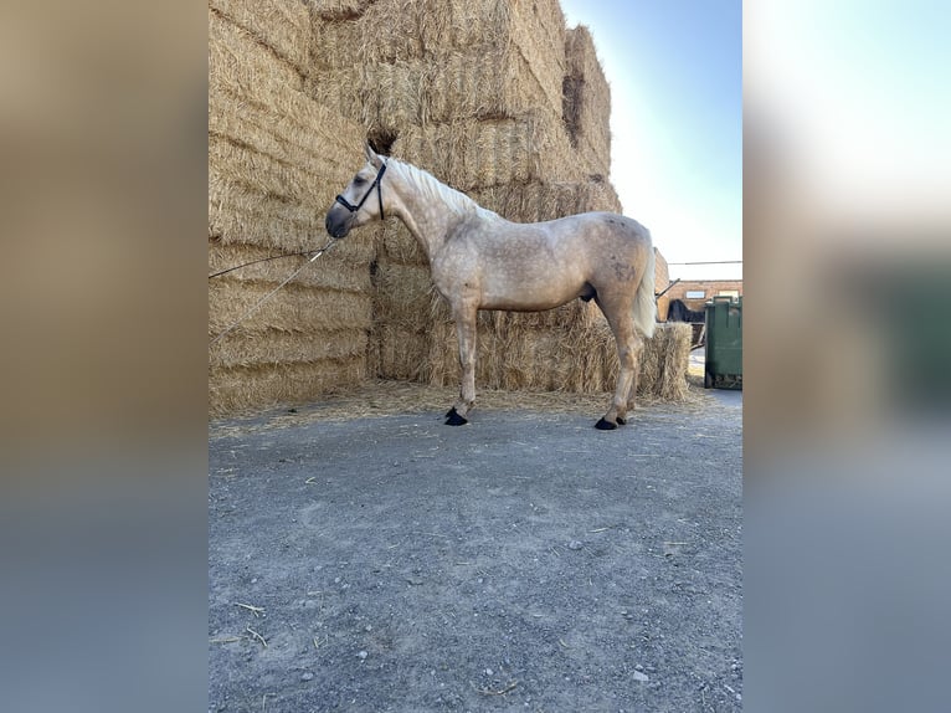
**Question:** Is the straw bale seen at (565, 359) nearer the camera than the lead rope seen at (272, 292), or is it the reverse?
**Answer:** The lead rope

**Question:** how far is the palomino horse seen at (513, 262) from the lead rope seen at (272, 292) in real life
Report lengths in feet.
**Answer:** 4.5 ft

